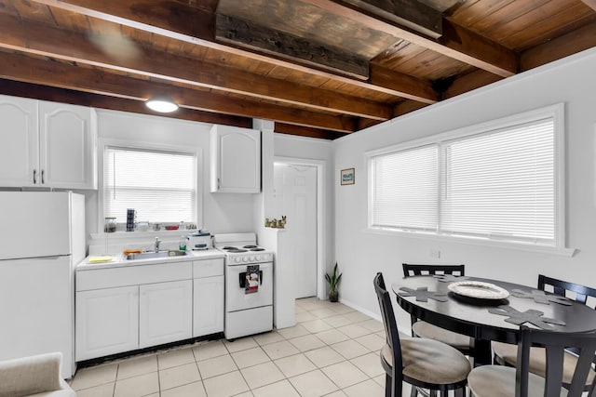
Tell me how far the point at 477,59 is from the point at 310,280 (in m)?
3.77

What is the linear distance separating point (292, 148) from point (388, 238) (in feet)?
6.30

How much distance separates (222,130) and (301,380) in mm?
2816

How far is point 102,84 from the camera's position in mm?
2846

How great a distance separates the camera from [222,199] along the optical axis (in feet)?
13.1

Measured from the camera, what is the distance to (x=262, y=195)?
13.0ft

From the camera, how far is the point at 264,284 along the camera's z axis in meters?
3.53

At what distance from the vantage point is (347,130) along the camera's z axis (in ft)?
14.2

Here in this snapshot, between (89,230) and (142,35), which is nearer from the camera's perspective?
(142,35)

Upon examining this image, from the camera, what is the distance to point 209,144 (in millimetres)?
3918

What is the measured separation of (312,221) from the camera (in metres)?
4.84

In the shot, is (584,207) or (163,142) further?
(163,142)

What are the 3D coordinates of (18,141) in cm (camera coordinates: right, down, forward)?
(-248, -50, 264)

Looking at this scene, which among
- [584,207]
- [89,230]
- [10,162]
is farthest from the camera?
[89,230]

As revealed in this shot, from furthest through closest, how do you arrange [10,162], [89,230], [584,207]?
[89,230]
[10,162]
[584,207]

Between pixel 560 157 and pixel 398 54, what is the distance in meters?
1.46

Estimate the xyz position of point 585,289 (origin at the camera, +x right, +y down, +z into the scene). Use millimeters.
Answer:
(1798, 571, 1860)

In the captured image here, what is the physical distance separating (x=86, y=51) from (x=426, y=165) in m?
3.29

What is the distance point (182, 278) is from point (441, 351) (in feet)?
8.14

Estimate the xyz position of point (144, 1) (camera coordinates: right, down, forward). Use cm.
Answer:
(-91, -117, 176)

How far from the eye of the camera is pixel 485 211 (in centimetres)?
275

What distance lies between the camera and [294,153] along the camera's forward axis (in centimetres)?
452
